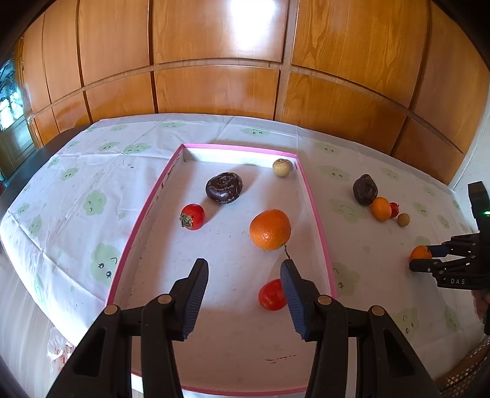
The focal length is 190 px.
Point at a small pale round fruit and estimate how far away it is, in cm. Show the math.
Location: (281, 167)
Opposite edges: (275, 160), (288, 173)
Apparent size = √((288 − 275)² + (173 − 160)²) = 18 px
Actual size ≈ 2.7 cm
Distance = focal length × actual size ÷ apparent size = 190 × 2.7 ÷ 18 = 28.5 cm
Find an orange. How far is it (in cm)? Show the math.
Location: (271, 227)
Opposite edges: (251, 239), (289, 221)
Apparent size = √((289 − 251)² + (239 − 221)²) = 42 px
Actual size ≈ 4.0 cm
Distance = focal length × actual size ÷ apparent size = 190 × 4.0 ÷ 42 = 18.1 cm
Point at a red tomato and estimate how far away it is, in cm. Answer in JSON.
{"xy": [271, 294], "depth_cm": 14.0}
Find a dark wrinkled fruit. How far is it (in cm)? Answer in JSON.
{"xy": [364, 189], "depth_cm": 25.4}
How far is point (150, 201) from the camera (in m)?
0.19
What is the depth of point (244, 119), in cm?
43.7
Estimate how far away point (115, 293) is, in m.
0.12
